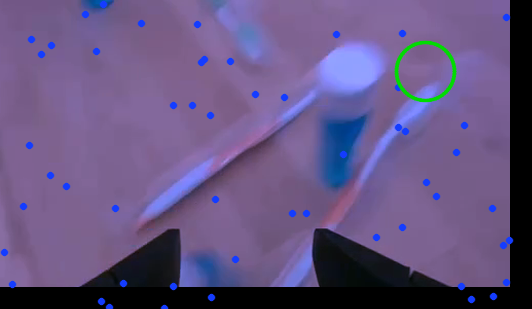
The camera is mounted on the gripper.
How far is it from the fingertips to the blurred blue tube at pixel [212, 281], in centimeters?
9.9 cm
